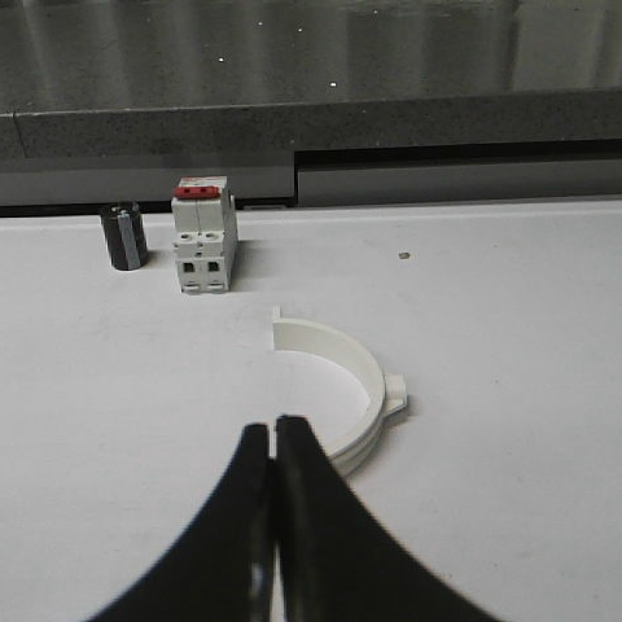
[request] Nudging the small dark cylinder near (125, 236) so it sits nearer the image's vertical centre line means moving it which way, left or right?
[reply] right
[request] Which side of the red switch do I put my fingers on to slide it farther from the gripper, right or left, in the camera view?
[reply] right
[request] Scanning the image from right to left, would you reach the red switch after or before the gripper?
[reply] after
